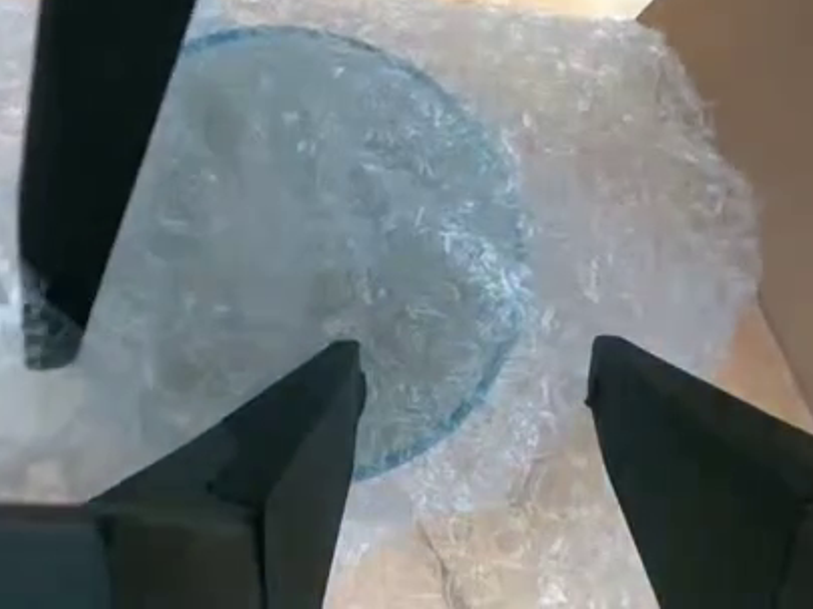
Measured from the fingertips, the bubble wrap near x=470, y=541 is 12.6 cm away.
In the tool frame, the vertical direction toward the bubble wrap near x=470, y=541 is down.
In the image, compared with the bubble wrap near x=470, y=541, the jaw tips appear higher.
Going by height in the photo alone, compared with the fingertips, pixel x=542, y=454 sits lower.
